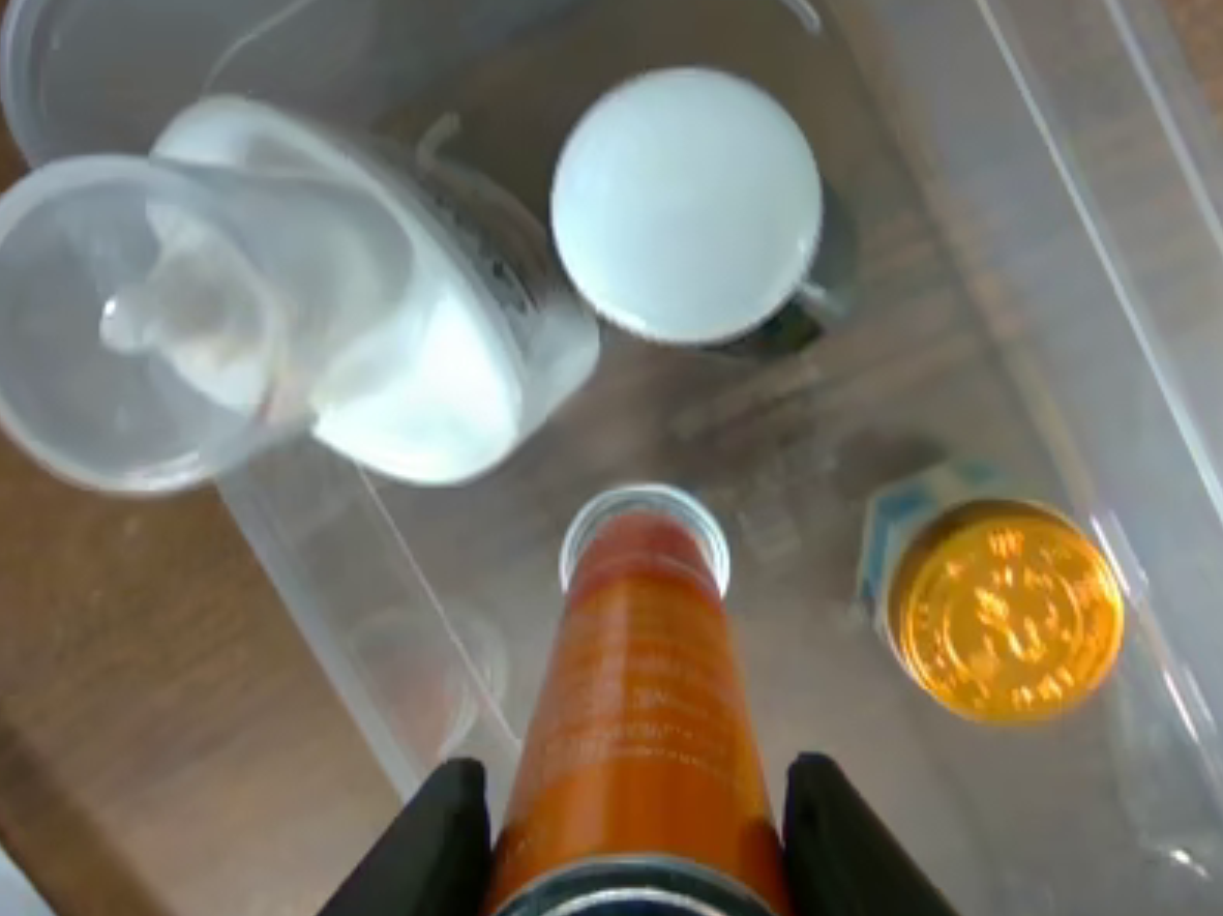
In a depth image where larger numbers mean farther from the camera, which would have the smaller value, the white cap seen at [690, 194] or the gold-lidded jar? the white cap
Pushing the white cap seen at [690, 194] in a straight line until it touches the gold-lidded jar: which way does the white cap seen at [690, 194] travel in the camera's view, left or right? right
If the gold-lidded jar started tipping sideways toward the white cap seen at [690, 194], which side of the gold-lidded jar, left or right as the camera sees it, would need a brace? left
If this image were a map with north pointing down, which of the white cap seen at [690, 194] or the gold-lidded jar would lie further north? the gold-lidded jar
